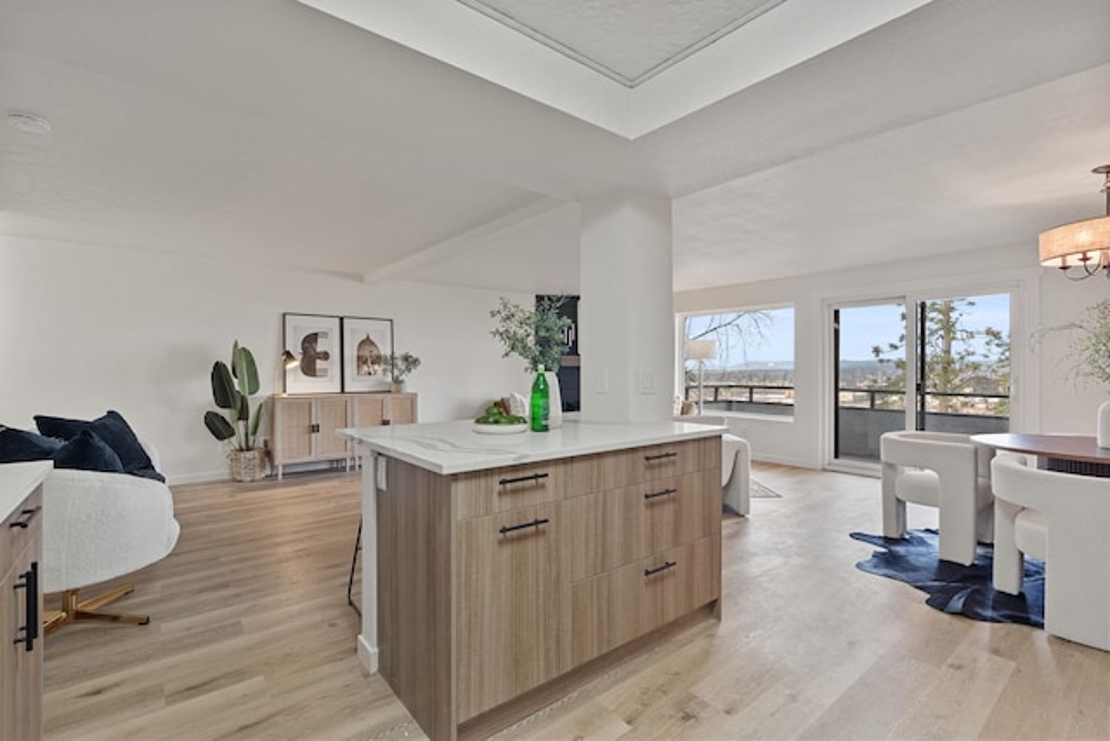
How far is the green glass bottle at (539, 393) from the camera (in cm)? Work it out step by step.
Opposite edges: (539, 363), (539, 432)
Real size ≈ 29.9 cm
Apparent size = 432 − 363 = 69 px
Focal length ≈ 520 px
Depth = focal length × real size ÷ apparent size = 520 × 29.9 ÷ 69 = 225.3 cm
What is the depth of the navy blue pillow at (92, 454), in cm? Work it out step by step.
Opposite edges: (53, 458), (122, 463)
Real size ≈ 30.8 cm
Apparent size = √((122 − 53)² + (463 − 458)²) = 69 px
Depth = focal length × real size ÷ apparent size = 520 × 30.8 ÷ 69 = 232.1 cm
